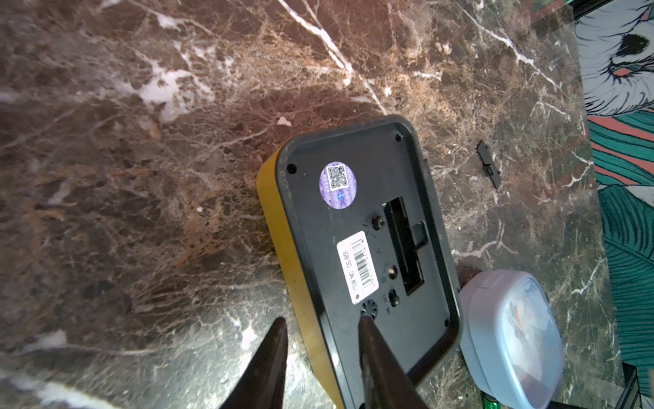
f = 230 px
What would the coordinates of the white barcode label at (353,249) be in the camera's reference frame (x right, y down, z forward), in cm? 1.7, 2.5, 12.2
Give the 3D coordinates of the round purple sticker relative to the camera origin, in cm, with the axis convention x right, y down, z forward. 0.8, -1.1, 12.1
